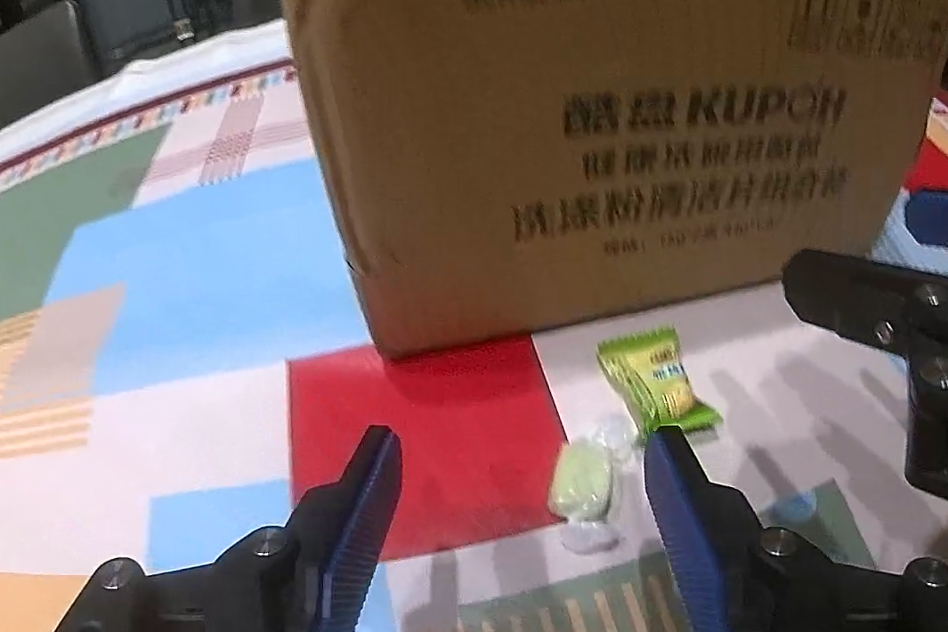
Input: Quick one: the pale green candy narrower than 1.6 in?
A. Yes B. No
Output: A.
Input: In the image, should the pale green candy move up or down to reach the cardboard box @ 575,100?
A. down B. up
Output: B.
